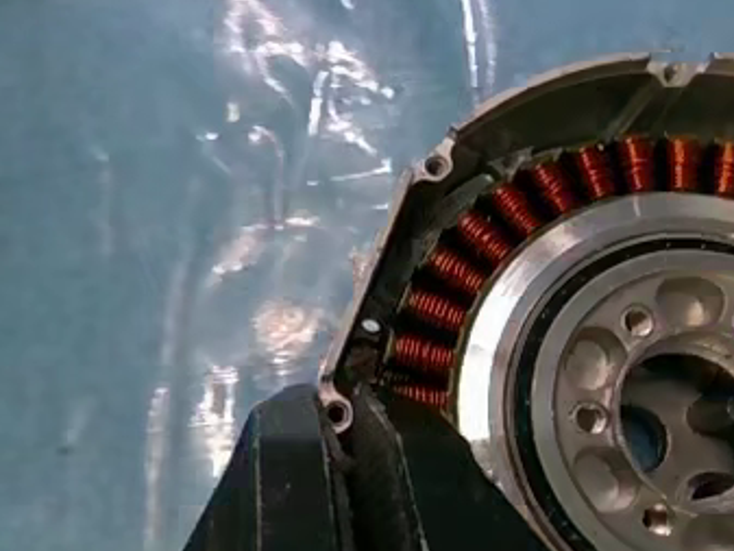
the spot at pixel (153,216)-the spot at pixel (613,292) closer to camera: The spot at pixel (613,292)
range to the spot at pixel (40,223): 0.153 metres
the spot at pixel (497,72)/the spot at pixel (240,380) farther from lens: The spot at pixel (497,72)
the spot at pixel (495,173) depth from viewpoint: 0.125 metres
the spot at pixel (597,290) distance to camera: 0.115 metres
